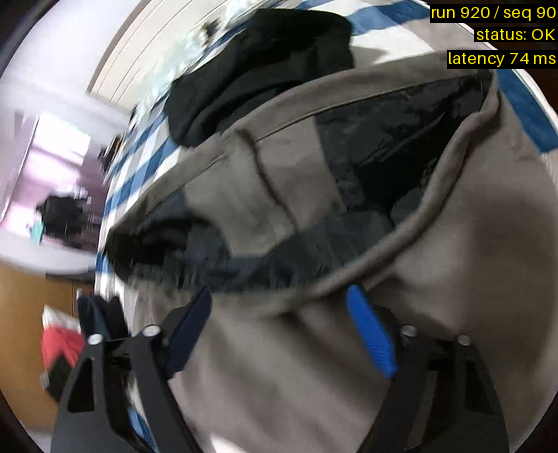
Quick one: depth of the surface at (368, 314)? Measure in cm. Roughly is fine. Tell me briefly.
Somewhere near 8 cm.

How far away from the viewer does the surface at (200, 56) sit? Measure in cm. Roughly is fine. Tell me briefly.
74 cm.

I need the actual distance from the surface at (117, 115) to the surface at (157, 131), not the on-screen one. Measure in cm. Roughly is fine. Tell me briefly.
Best guess: 123 cm.

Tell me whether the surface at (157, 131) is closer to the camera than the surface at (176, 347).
no

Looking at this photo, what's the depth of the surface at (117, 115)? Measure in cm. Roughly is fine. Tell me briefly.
About 128 cm.

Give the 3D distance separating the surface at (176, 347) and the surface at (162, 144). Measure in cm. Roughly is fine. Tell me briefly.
Around 74 cm.

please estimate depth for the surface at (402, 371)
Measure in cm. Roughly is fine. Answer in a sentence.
That's 4 cm.

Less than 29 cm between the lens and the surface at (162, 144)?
no

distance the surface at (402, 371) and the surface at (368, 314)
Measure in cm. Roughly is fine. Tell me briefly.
Roughly 4 cm in a straight line.

